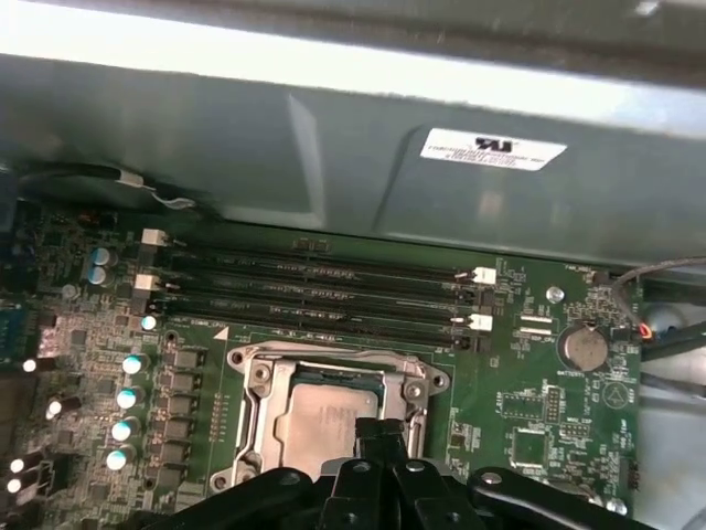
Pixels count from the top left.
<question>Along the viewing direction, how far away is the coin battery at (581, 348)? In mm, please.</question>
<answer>201</answer>
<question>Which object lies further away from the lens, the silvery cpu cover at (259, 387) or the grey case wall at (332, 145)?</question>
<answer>silvery cpu cover</answer>
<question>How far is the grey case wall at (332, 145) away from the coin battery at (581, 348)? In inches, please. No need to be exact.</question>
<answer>6</answer>
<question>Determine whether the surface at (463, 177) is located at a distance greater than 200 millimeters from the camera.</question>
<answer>No</answer>
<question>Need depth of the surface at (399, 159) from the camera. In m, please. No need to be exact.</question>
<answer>0.11</answer>
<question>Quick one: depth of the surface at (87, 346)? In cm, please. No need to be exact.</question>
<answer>20</answer>
